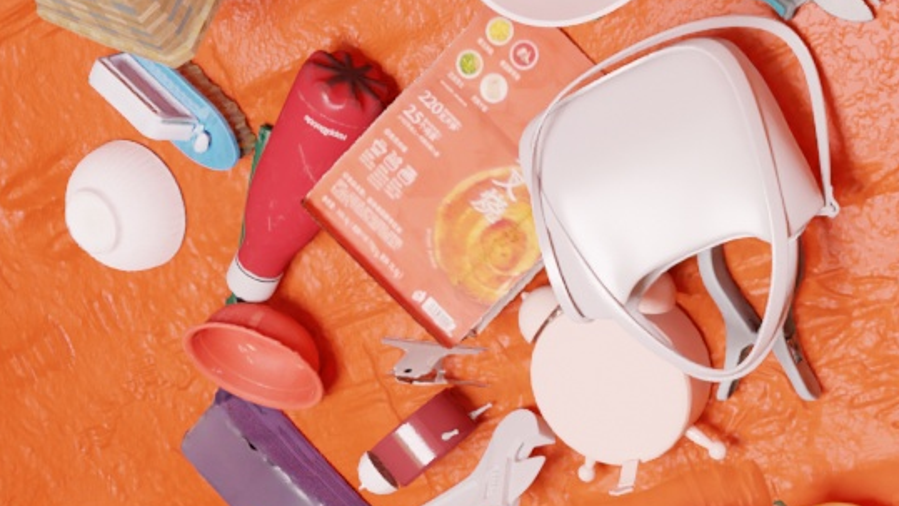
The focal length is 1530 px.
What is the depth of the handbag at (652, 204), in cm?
103.0
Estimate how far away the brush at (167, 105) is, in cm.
127.5
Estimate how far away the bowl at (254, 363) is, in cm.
132.7
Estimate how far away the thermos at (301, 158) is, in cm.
124.3
